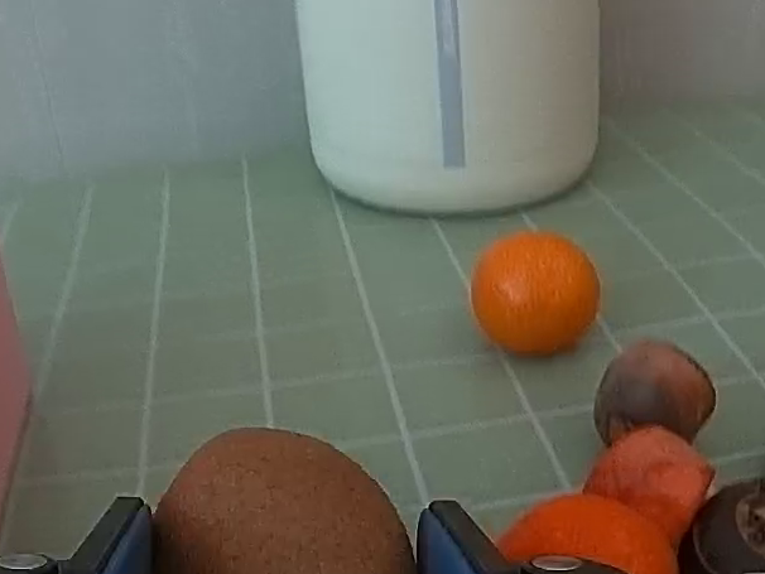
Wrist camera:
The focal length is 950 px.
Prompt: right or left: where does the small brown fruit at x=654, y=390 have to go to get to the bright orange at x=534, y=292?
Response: Left

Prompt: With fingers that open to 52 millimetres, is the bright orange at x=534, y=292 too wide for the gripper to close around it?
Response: Nope

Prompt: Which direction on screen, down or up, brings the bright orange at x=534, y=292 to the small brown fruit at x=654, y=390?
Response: Down

